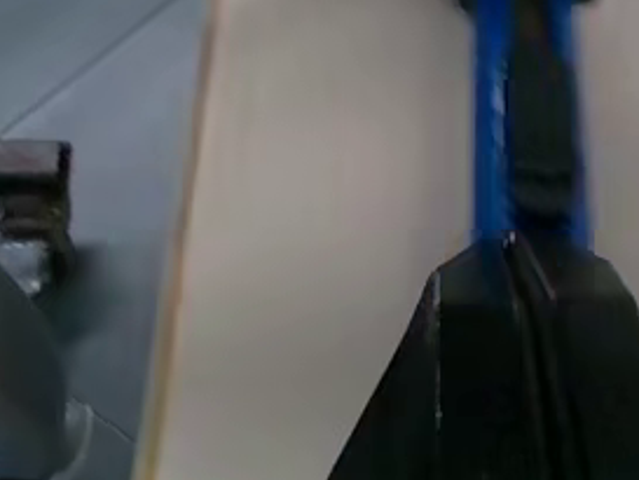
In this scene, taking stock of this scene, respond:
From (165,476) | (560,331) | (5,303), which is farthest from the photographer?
(5,303)

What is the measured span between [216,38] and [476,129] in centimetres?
3.7

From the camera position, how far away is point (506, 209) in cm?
10.6

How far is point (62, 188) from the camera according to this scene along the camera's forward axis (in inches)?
33.58

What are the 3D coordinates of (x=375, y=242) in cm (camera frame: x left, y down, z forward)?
(-0.7, 0.0, 11.1)

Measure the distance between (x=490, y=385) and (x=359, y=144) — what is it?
2.16 inches

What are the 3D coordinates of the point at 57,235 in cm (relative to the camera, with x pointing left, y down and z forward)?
(23.2, -0.6, 88.1)

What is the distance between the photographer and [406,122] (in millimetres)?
117

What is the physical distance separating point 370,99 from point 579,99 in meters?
0.027

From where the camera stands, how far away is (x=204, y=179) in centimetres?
11.5

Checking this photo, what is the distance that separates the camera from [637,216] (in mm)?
110

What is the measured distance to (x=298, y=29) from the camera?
0.125 m

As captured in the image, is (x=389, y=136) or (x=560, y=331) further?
(x=389, y=136)

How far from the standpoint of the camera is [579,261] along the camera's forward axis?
0.083 metres

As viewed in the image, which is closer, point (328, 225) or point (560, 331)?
point (560, 331)

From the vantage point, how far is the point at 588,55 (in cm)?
12.1

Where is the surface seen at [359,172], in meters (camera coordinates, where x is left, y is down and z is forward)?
(-0.005, -0.009, 0.115)

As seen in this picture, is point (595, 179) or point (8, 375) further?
point (8, 375)

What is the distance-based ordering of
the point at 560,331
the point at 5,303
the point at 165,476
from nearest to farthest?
the point at 560,331 → the point at 165,476 → the point at 5,303

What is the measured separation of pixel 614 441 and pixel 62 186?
2.715 ft

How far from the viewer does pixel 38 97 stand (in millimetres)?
1019
